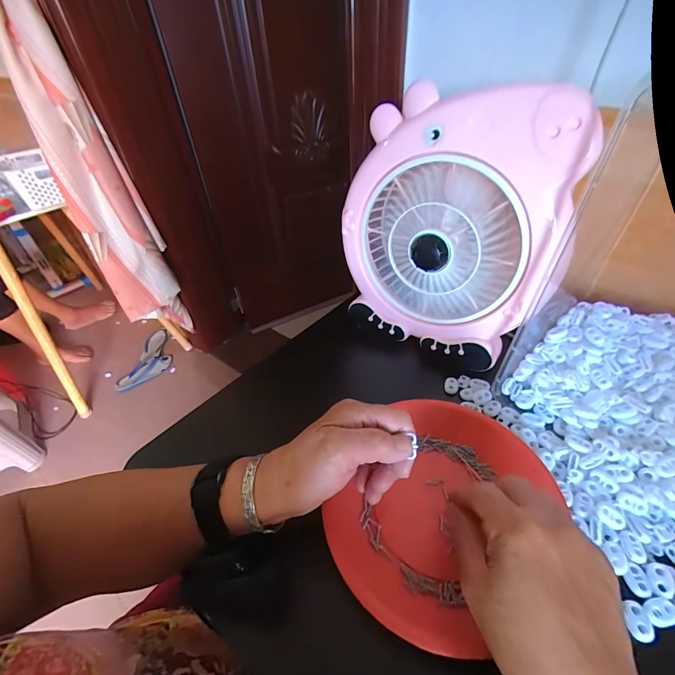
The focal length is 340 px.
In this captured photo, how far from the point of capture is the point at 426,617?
0.238 metres

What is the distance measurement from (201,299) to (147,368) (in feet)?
1.247

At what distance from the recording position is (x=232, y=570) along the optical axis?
0.753 feet

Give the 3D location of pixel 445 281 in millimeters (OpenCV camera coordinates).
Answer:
(121, -63, 382)

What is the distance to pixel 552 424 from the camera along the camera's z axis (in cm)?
35.3

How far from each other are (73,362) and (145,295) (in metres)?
0.670

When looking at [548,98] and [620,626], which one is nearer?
[620,626]

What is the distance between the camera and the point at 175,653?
0.254 metres

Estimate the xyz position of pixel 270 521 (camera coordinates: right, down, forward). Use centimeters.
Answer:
(-4.8, 13.1, 24.2)

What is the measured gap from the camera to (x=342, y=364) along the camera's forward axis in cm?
50.6

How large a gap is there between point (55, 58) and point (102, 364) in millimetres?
1194

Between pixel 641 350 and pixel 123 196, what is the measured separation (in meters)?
1.221

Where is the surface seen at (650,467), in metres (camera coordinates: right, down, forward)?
(0.276, 0.115, 0.300)

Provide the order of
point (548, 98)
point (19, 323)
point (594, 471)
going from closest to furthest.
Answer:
point (548, 98), point (594, 471), point (19, 323)

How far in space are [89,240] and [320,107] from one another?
889mm

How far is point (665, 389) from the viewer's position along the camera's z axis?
33.0cm

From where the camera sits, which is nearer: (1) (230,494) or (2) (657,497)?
(1) (230,494)

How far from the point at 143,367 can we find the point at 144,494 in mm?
1396

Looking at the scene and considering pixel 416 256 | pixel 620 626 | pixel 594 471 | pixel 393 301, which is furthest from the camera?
pixel 393 301

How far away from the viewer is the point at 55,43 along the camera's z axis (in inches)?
30.81

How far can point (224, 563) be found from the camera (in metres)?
0.230

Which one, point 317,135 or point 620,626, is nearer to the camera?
point 620,626

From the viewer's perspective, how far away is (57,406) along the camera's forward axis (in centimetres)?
130.7
